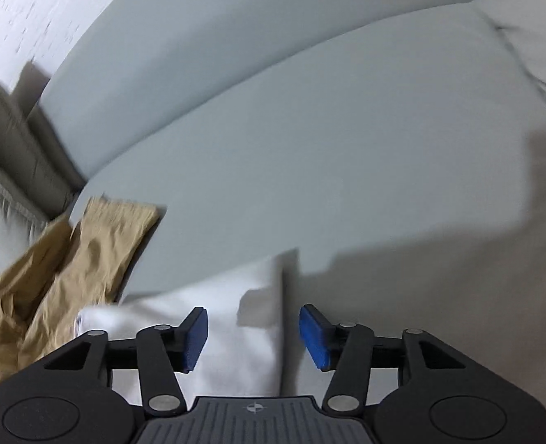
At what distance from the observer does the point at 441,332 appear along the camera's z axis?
116 mm

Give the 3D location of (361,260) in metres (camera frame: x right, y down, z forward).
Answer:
(0.050, 0.021, 0.166)

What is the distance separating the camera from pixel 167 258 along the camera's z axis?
0.28 meters

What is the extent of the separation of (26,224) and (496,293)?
0.85m

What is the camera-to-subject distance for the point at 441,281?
0.432 feet

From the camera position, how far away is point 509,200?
0.440ft

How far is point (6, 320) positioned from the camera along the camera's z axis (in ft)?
1.06

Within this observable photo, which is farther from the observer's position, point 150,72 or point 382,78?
point 150,72

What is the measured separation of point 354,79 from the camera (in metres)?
0.28

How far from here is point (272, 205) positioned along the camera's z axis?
0.791 feet

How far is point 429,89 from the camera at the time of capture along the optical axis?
0.22 metres

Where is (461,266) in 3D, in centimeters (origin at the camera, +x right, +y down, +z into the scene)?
(9.5, 2.1, 13.0)

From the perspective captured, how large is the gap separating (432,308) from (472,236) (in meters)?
0.05

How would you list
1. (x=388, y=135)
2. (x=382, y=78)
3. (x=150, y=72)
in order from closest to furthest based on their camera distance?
(x=388, y=135) < (x=382, y=78) < (x=150, y=72)

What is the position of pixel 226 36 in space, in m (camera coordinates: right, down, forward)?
(-0.068, -0.289, 0.404)

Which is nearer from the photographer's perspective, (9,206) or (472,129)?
(472,129)

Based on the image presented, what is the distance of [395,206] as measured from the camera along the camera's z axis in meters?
0.18

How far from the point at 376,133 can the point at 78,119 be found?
2.177 ft

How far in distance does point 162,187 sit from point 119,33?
1.120 feet

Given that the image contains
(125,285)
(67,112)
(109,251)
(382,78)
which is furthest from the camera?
(67,112)

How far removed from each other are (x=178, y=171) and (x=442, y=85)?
31.4 centimetres

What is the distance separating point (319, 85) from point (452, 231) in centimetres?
22.7
